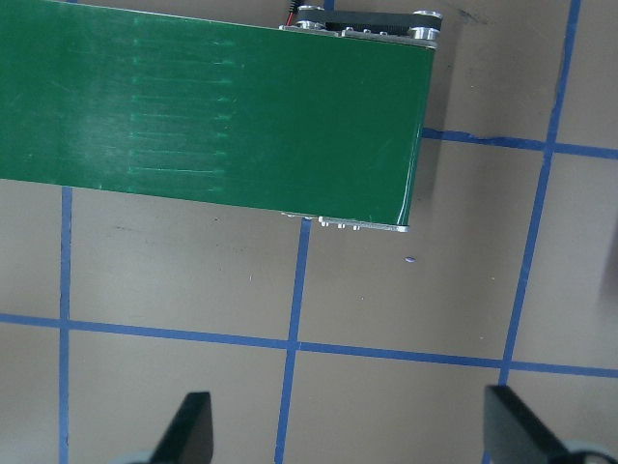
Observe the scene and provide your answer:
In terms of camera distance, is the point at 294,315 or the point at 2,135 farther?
the point at 294,315

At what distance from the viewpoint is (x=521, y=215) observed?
0.465 m

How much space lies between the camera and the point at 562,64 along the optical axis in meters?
0.437

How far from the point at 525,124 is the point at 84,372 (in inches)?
21.04

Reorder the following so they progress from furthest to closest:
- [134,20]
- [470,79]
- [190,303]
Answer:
[190,303] → [470,79] → [134,20]

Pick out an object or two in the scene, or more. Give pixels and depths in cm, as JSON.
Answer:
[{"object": "belt", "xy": [213, 107], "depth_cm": 37.1}]

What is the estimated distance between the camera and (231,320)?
1.575 feet

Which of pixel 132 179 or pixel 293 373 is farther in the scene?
pixel 293 373

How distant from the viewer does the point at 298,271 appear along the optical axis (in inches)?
18.56

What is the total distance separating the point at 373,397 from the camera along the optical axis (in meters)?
0.501

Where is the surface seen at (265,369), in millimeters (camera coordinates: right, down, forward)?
(-53, 152, 492)

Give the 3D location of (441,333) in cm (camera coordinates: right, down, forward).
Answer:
(14.1, 11.2, 48.8)

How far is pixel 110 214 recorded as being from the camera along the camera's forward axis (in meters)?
0.456

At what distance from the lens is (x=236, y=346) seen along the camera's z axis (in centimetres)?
48.6

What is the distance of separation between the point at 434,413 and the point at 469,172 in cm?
27.2

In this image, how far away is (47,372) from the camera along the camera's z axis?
1.599 feet

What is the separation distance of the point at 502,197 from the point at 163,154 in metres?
0.334

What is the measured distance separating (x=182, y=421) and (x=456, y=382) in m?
0.440
